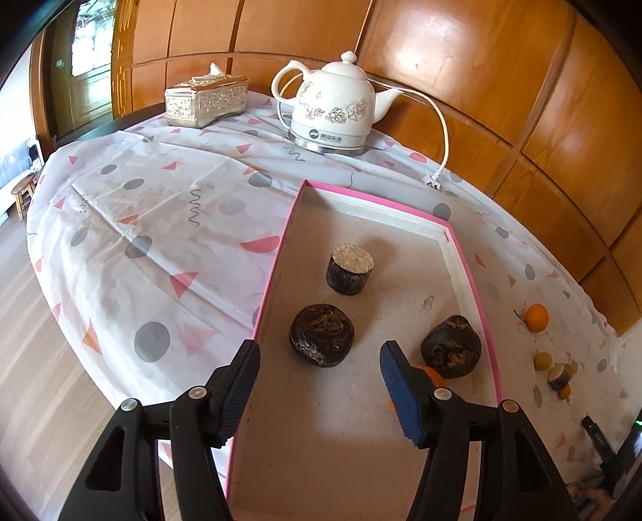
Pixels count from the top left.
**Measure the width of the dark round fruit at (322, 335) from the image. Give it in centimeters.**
About 4.0 cm.

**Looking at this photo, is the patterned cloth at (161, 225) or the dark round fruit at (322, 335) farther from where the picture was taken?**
The patterned cloth.

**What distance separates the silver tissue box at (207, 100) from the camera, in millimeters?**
About 355 mm.

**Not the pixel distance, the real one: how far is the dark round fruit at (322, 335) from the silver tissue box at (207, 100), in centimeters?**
About 49.1 cm.

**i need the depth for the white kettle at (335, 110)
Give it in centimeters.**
About 32.3 cm.

